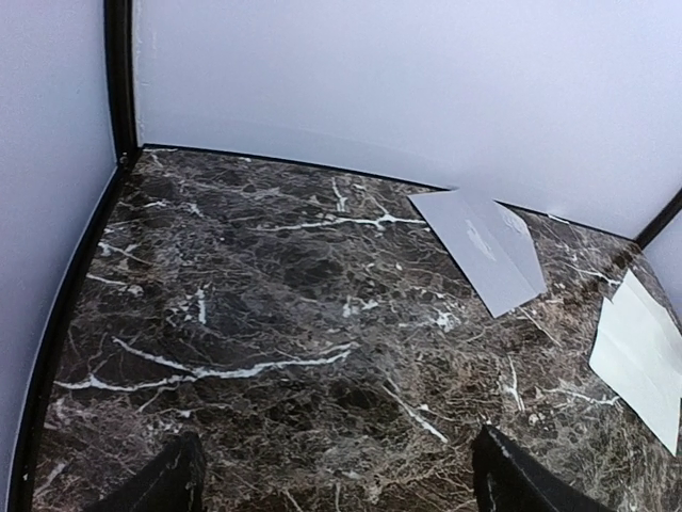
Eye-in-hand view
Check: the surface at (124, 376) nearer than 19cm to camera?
no

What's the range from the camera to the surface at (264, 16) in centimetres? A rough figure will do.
The depth of the surface at (264, 16) is 38cm.

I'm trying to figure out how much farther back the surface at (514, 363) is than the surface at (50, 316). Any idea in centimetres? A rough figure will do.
The extra depth of the surface at (514, 363) over the surface at (50, 316) is 8cm.

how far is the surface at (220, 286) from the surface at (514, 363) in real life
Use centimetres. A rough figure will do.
The straight-line distance between the surface at (514, 363) and the surface at (220, 286) is 35cm.

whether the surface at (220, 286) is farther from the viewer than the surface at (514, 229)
no

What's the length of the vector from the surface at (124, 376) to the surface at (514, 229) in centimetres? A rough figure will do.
The segment joining the surface at (124, 376) and the surface at (514, 229) has a length of 54cm.

